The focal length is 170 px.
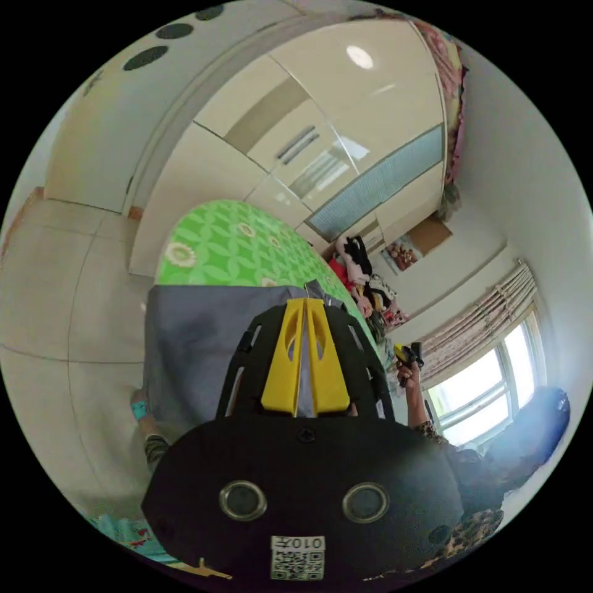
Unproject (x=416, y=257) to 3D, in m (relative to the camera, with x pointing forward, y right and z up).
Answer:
(2.148, 1.730, 0.658)

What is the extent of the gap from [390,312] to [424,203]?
1517 millimetres

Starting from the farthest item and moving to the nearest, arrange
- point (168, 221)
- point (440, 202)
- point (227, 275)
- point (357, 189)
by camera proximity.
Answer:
1. point (440, 202)
2. point (357, 189)
3. point (168, 221)
4. point (227, 275)

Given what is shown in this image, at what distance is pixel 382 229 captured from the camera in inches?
68.25

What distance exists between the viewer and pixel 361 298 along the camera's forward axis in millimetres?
1980

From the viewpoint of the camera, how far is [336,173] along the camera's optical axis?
92.1cm

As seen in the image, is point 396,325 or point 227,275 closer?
point 227,275

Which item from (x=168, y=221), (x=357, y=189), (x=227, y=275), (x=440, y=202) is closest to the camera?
(x=227, y=275)

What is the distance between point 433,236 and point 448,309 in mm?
1090

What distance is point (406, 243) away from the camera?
221.4cm

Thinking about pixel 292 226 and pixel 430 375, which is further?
pixel 430 375

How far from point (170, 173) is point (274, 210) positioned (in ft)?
2.16

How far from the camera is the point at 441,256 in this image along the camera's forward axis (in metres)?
1.94

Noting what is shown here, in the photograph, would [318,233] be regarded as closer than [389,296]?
Yes

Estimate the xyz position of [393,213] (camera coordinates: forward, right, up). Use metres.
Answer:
(1.531, 1.015, 0.937)

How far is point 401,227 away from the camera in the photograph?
1.85 metres

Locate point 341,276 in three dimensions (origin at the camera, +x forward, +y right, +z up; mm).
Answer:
(1553, 406, 237)

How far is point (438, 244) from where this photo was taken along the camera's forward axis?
1965mm

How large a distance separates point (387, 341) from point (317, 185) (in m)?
1.98

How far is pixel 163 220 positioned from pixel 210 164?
388 millimetres

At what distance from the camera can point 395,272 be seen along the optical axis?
2313 mm

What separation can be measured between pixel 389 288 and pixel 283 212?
1629 millimetres

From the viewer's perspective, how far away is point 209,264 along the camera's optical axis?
32.1cm
